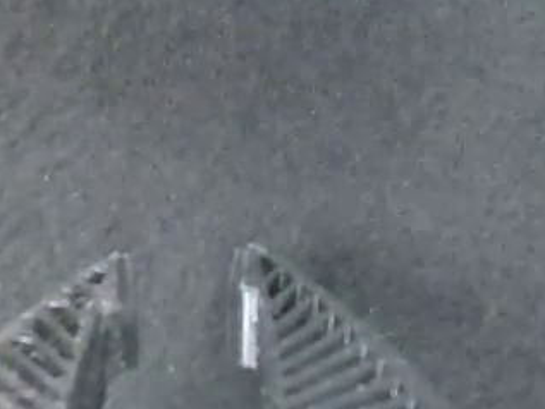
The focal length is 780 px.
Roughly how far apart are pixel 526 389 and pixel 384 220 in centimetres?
4.2

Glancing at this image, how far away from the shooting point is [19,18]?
0.147m

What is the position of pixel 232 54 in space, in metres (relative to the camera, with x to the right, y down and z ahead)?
(-0.008, -0.030, 0.153)

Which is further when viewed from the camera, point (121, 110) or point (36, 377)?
point (121, 110)

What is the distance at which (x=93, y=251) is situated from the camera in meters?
0.146

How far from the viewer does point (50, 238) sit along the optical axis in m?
0.145

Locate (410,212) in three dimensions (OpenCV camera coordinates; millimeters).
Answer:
(27, 1, 157)

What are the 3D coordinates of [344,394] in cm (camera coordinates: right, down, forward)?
(0.9, 2.4, 10.0)

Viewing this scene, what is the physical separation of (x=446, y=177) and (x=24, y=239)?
0.083m

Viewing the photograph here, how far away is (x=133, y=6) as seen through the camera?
0.495 ft

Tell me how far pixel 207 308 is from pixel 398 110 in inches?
2.14

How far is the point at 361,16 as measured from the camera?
158 mm

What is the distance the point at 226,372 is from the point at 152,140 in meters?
0.046

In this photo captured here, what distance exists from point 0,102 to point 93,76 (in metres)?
0.018

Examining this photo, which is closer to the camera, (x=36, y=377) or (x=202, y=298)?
(x=36, y=377)

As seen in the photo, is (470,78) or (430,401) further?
(470,78)

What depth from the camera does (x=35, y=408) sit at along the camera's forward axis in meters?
0.093

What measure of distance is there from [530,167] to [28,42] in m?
0.102

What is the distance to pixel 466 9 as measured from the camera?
0.530ft

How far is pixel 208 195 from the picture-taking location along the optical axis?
15.1 centimetres

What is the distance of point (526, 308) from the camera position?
0.521 ft
